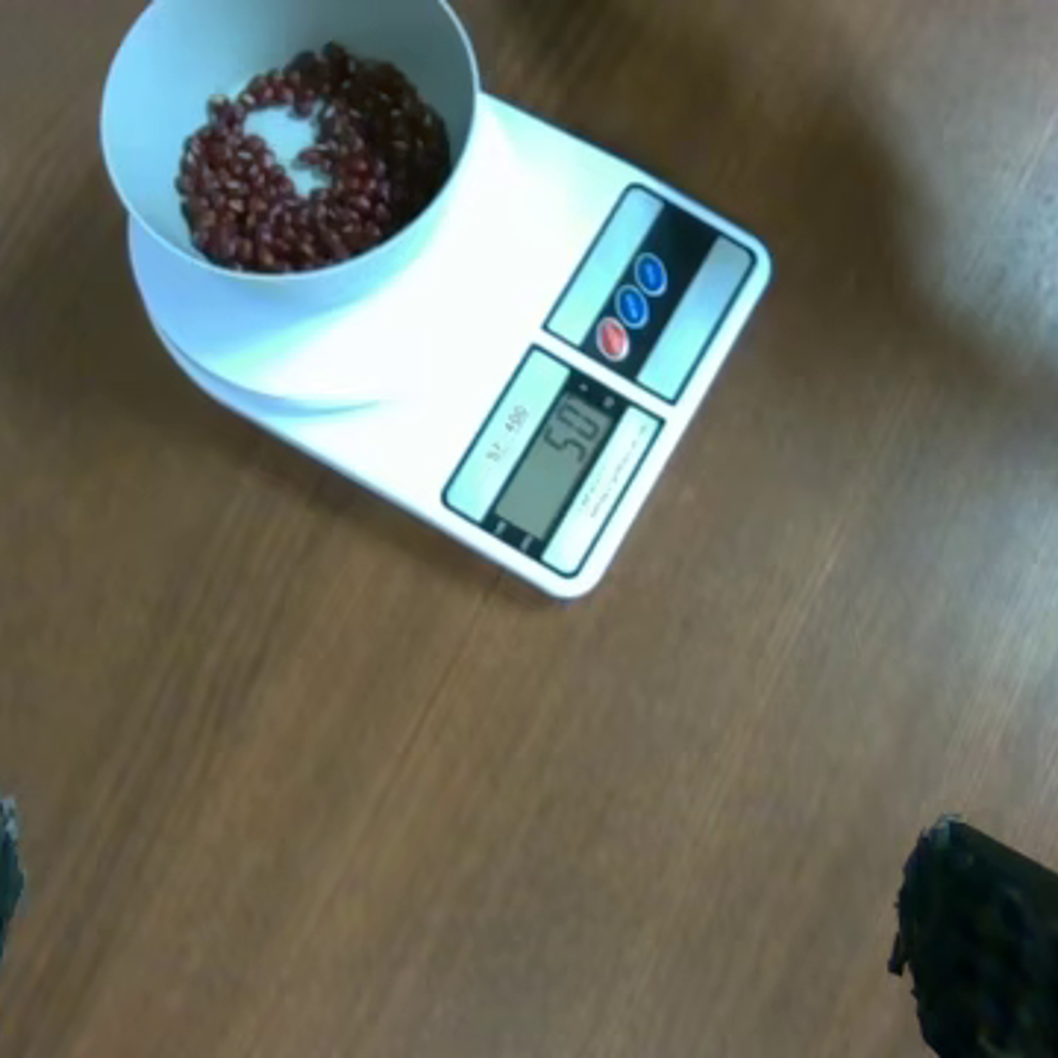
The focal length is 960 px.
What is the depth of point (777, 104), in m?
0.383
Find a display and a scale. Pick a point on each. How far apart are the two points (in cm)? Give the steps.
Display: pixel (562, 454), depth ≈ 34.0 cm
Scale: pixel (495, 386), depth ≈ 34.2 cm
Gap in the image plane ≈ 3.4 cm
Depth gap = 34.2 − 34.0 = 0.2 cm
Total distance = √(gap in the image plane² + depth gap²) = √(3.4² + 0.2²) = 3.4 cm
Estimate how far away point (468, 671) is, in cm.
34.5
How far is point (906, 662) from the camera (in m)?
0.336
